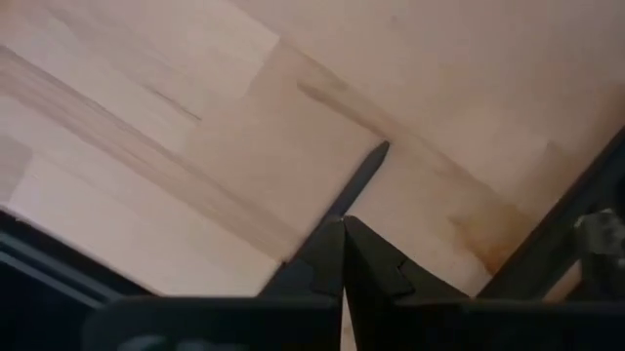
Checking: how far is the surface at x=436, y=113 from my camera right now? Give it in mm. 196 mm
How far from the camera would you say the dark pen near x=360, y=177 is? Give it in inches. 8.1 in
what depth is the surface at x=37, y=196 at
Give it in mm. 209 mm
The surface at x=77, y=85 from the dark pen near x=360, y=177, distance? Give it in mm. 185 mm
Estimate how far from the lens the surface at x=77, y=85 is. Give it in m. 0.192 m
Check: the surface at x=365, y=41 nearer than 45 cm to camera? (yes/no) Yes
